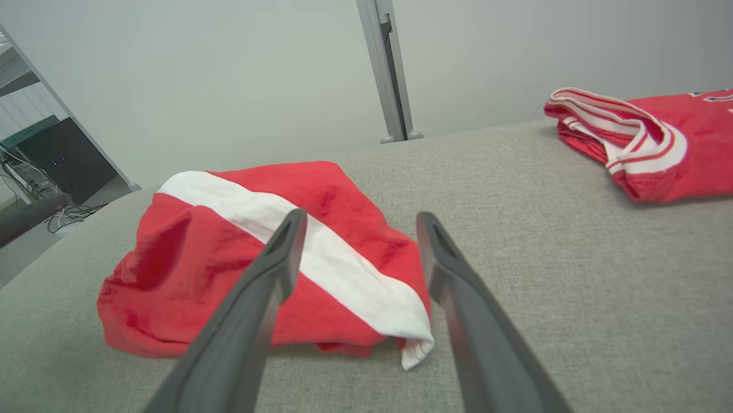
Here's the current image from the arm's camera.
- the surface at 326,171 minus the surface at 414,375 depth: 5.1 centimetres
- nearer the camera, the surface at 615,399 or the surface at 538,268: The surface at 615,399
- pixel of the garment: 189,247
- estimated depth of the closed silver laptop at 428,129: Not in frame
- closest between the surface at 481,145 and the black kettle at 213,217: Black kettle not visible
